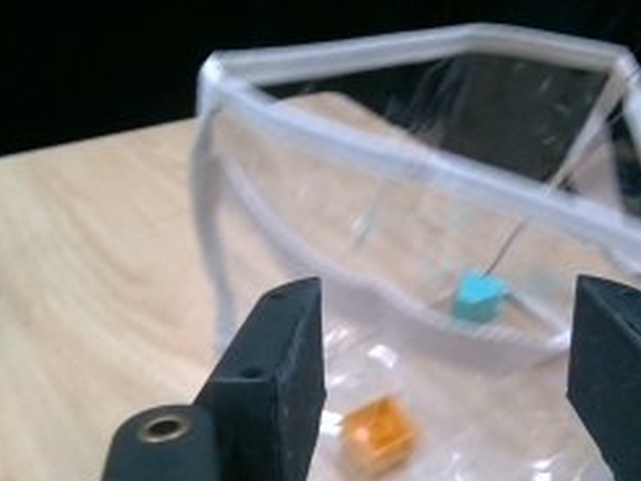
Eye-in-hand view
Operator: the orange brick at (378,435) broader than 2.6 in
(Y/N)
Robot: N.
